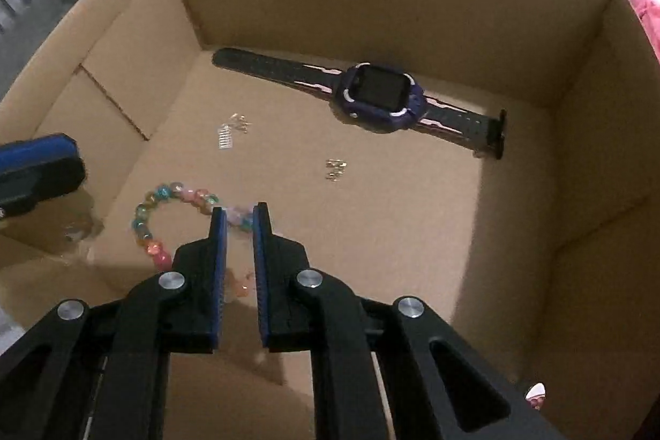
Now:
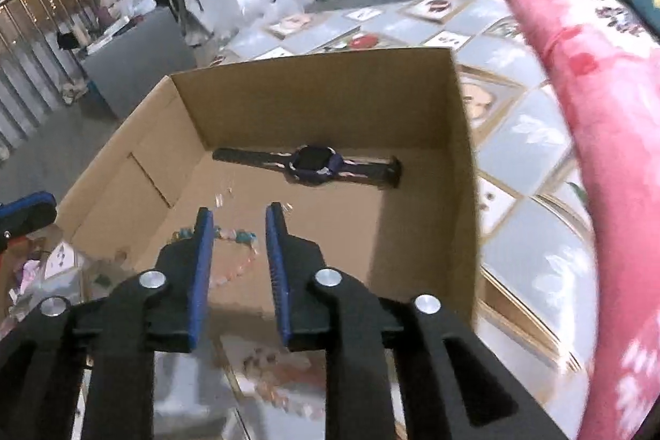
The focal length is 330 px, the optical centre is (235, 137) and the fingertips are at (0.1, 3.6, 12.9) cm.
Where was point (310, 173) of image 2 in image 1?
[376, 113]
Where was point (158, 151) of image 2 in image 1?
[127, 56]
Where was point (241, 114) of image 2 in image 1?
[259, 0]
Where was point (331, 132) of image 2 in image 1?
[401, 48]
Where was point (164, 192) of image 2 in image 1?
[137, 120]
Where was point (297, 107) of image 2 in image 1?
[348, 3]
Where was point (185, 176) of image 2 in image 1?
[170, 91]
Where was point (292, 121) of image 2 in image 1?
[341, 23]
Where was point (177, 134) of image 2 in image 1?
[158, 25]
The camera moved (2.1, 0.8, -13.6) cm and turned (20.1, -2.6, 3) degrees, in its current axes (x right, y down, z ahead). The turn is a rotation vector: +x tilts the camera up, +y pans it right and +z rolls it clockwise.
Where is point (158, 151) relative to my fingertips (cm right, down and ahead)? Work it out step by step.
Same point in image 1: (127, 56)
Lens distortion: too large to triangulate
Estimated depth ~ 34.2 cm
Right of the camera ~ -8.2 cm
Down from the camera ~ 1.6 cm
From the fingertips = (right, down, depth) - fingertips = (-8.2, 1.6, 34.2) - (0.1, 3.6, 12.9) = (-8.3, -2.0, 21.3) cm
If I closed now, would that point be between the fingertips? no
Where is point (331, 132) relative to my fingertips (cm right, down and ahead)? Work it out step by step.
Same point in image 1: (401, 48)
Lens distortion: too large to triangulate
Estimated depth ~ 32.8 cm
Right of the camera ~ 9.8 cm
Down from the camera ~ -0.5 cm
From the fingertips = (right, down, depth) - fingertips = (9.8, -0.5, 32.8) - (0.1, 3.6, 12.9) = (9.7, -4.1, 19.9) cm
If I closed now, would that point be between the fingertips? no
